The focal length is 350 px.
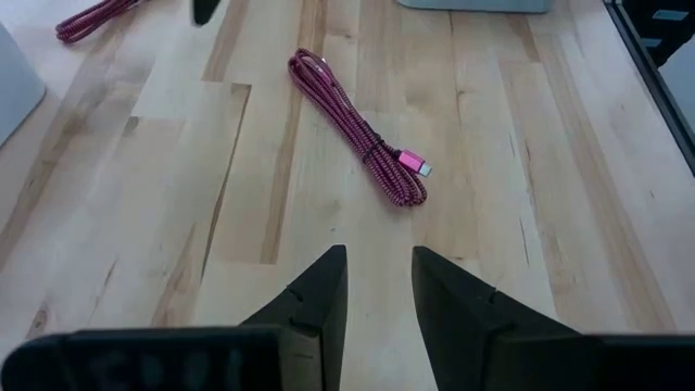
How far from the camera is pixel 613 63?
34.2 centimetres

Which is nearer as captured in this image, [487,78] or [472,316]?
[472,316]

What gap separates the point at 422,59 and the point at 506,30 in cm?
10.6

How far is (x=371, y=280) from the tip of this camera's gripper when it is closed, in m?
0.115

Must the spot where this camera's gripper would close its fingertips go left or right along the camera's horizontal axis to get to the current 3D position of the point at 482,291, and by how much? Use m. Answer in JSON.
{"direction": "right", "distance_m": 0.018}

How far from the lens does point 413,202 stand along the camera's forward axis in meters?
0.243

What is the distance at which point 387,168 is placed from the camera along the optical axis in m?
0.248

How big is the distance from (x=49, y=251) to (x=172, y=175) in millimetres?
85

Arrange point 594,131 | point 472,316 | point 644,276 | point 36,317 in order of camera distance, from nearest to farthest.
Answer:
point 472,316, point 36,317, point 644,276, point 594,131

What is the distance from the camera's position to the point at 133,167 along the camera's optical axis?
249 mm

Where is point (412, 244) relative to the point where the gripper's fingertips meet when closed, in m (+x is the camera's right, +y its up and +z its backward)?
(0.031, -0.011, -0.124)

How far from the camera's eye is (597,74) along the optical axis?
333mm

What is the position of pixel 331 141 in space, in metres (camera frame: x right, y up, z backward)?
(-0.014, 0.044, -0.272)

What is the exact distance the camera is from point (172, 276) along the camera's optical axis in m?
0.213

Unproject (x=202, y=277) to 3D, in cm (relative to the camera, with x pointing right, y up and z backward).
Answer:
(-9.0, -4.8, -21.4)

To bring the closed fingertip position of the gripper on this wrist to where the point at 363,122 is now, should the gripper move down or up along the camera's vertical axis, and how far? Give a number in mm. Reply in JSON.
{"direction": "up", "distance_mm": 77}

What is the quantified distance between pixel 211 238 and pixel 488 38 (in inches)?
12.52

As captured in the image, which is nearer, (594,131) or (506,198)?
(506,198)

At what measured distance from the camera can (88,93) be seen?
280mm

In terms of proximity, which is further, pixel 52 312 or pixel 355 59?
pixel 355 59

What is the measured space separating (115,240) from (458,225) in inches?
8.90

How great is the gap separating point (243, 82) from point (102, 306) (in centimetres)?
19.6

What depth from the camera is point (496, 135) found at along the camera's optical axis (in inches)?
11.27

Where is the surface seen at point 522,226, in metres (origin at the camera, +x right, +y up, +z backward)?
(0.121, -0.019, -0.246)

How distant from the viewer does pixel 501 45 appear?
13.59 inches

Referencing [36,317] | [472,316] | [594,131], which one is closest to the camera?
[472,316]

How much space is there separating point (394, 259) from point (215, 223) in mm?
120
